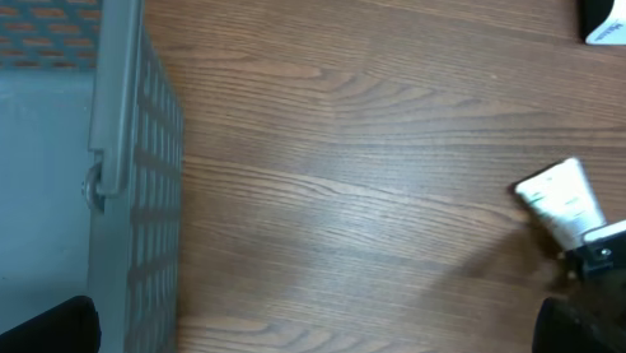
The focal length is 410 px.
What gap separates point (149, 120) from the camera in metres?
0.275

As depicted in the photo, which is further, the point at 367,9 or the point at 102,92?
the point at 367,9

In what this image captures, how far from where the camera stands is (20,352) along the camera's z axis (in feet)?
0.233

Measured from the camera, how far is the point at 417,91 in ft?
1.551

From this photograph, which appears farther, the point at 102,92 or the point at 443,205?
the point at 443,205

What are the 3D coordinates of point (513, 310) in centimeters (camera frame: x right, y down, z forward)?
(22.4, 14.9, 46.2)

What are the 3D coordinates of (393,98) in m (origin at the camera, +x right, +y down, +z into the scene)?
(0.092, -0.088, 0.470)

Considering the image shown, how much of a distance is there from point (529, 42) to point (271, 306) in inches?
16.77

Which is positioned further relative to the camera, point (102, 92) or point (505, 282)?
point (505, 282)

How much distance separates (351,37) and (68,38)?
11.33 inches

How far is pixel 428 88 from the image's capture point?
47.4 cm

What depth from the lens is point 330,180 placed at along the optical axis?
459 mm

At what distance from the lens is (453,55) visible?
0.479m

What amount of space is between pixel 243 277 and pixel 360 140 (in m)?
0.197

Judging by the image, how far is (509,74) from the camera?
0.482 meters

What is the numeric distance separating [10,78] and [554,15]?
62.1 centimetres

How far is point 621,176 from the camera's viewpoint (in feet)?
1.580

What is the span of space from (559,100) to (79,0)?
501 millimetres

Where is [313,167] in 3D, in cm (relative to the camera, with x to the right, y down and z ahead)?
(0.1, -1.0, 45.9)

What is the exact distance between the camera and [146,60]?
258 millimetres

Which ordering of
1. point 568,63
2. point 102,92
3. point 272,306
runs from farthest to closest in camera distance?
point 568,63 → point 272,306 → point 102,92

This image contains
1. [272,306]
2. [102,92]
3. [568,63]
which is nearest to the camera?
[102,92]

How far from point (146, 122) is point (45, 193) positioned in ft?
0.807
